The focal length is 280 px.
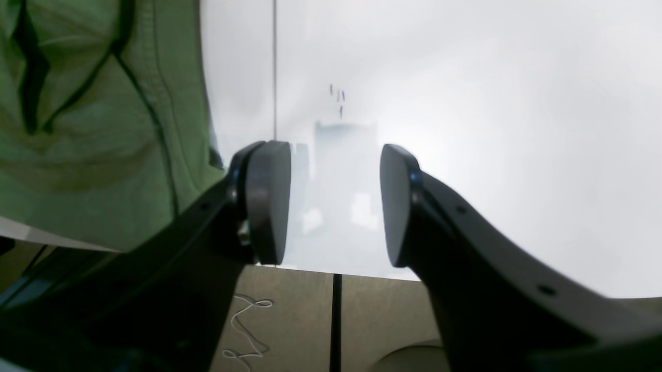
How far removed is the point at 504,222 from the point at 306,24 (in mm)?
167

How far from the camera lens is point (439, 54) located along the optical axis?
14.4cm

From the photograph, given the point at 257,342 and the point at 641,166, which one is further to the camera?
the point at 257,342

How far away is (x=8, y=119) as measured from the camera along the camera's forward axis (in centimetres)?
16.3

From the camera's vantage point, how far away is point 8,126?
0.165m

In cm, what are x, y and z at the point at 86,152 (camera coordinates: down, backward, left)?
(-2.0, -17.0, 14.9)

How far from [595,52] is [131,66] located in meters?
0.241

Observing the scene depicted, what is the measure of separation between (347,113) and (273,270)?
950 millimetres

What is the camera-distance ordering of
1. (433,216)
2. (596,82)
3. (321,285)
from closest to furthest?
1. (433,216)
2. (596,82)
3. (321,285)

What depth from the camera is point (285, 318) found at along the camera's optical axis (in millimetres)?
1103

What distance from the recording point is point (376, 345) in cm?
114.3

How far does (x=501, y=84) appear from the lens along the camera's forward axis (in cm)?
14.9

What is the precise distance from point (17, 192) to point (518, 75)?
31.4cm

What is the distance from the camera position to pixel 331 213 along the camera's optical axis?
18.3 centimetres

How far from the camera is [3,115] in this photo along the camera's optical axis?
0.162m

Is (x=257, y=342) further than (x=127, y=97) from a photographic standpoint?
Yes

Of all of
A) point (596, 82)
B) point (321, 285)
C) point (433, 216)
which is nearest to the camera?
point (433, 216)

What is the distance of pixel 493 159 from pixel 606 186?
0.075 meters

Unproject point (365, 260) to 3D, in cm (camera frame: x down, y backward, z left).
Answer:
(5.2, -19.8, -2.4)

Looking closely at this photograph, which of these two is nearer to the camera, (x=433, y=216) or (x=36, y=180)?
(x=433, y=216)

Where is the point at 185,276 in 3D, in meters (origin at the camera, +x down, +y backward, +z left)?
(0.021, -0.064, 0.033)

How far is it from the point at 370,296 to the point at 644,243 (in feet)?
3.071

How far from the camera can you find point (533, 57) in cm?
14.3
